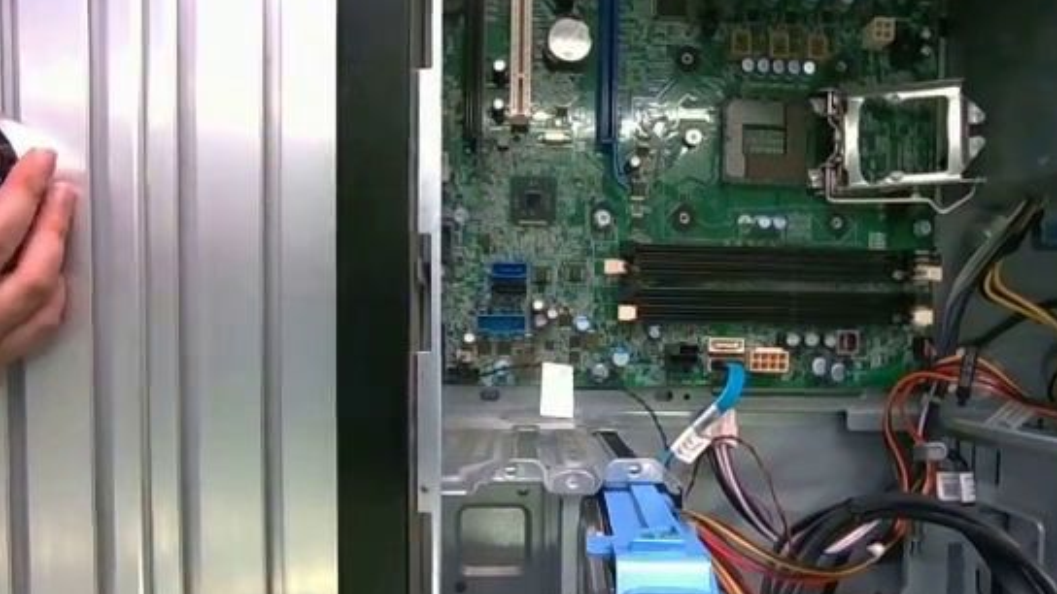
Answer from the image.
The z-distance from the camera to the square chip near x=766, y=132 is 14.5 inches.
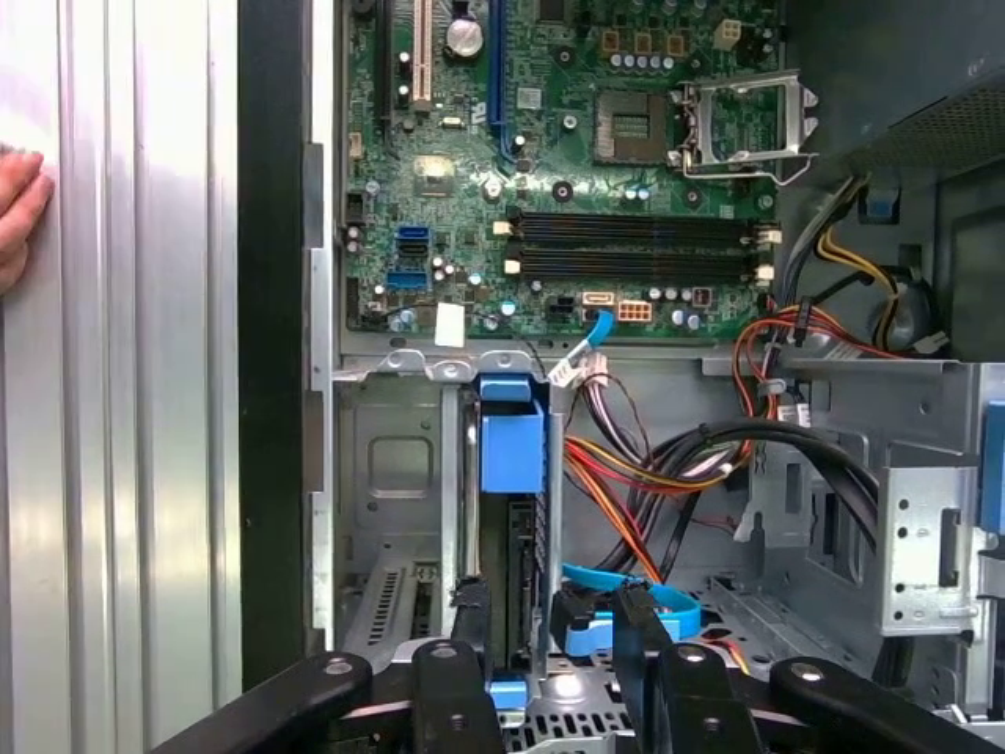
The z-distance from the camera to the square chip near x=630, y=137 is 13.8 inches.
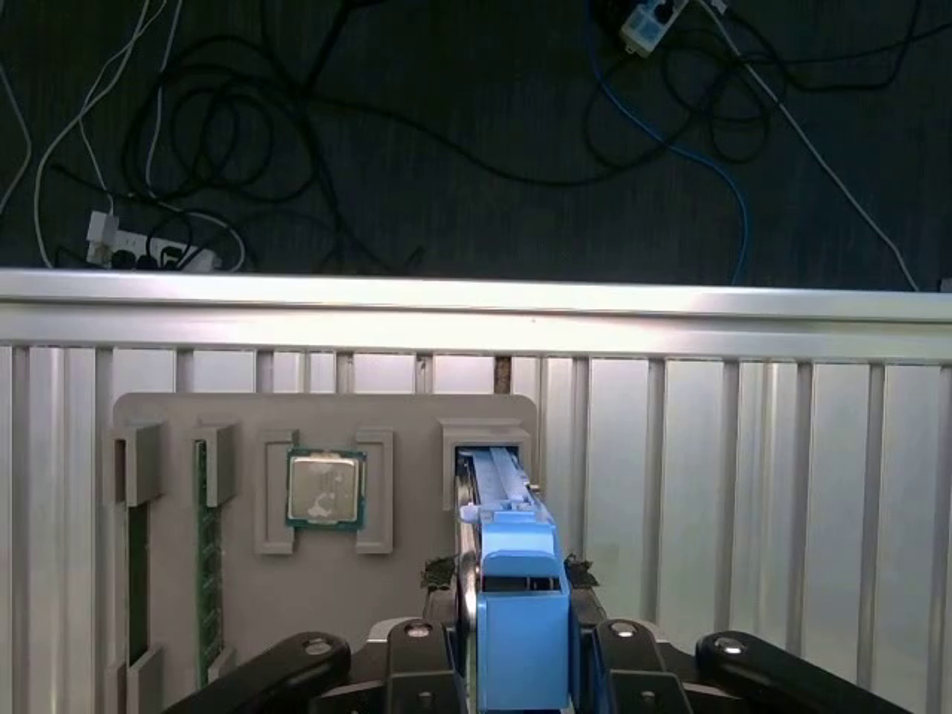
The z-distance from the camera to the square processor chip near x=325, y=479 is 10.9 inches.
